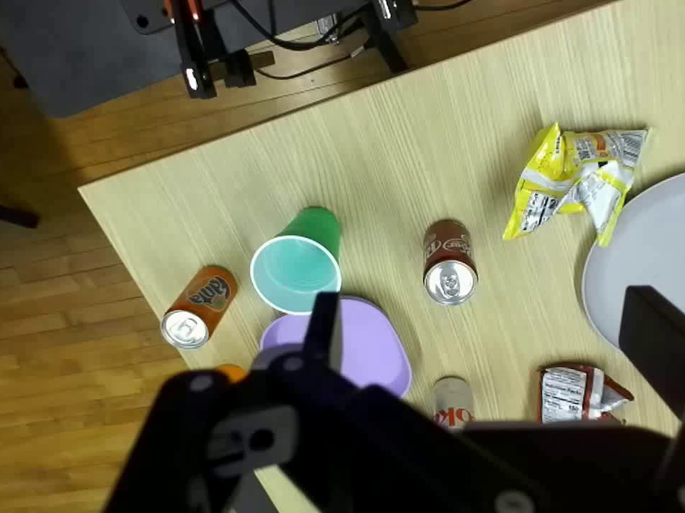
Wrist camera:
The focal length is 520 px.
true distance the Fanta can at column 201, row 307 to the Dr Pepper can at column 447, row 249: 28.8 centimetres
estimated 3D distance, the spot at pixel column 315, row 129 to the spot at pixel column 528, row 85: 23.1 centimetres
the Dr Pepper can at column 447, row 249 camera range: 54.5 centimetres
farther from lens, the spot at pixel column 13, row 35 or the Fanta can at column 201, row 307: the spot at pixel column 13, row 35
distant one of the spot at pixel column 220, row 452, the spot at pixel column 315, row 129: the spot at pixel column 315, row 129
